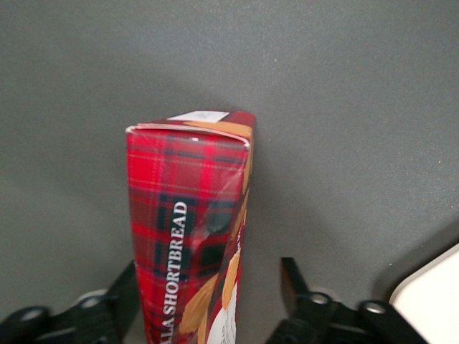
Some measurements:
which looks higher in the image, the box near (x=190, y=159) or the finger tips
The box near (x=190, y=159).
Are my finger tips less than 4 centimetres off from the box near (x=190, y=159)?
No.
